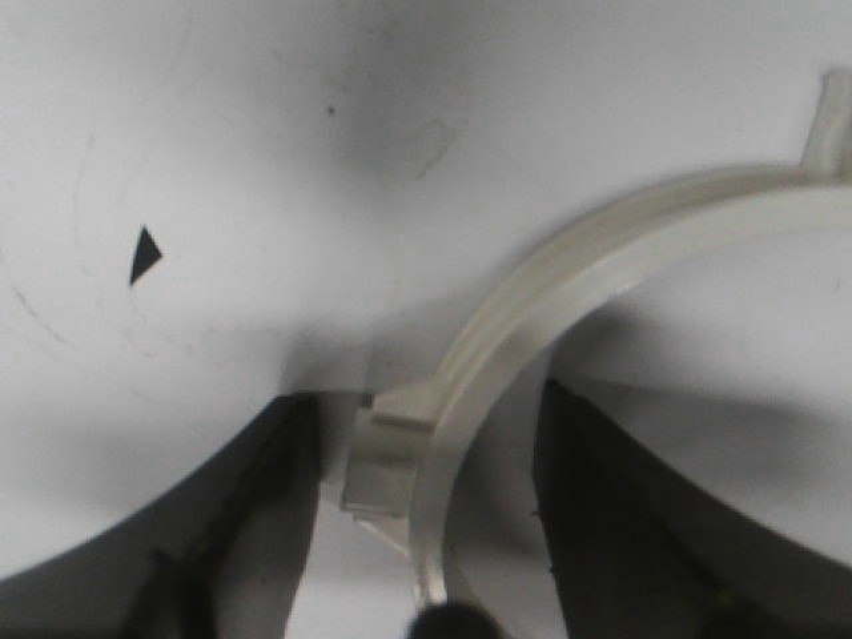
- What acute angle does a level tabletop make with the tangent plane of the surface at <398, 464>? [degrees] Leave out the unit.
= 23
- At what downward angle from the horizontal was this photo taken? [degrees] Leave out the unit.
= 70
